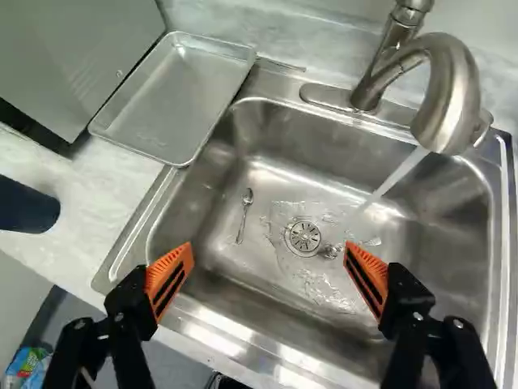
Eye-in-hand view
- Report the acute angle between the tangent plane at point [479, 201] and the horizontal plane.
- 76 deg
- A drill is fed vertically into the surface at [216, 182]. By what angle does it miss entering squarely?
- 86 deg
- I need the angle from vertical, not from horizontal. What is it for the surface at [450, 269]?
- 18 deg
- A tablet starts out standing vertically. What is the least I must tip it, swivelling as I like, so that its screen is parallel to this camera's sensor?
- 69 deg
